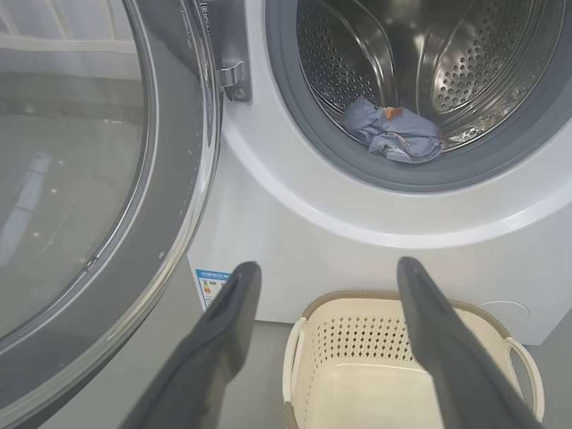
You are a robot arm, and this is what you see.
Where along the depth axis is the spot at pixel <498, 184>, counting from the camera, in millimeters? about 369 mm
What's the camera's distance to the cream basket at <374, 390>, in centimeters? about 50.1 cm
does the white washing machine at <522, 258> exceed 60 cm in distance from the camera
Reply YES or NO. NO
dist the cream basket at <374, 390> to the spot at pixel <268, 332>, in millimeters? about 192 mm
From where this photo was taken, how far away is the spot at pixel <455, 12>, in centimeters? about 53.9 cm
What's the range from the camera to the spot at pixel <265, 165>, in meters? about 0.408 m
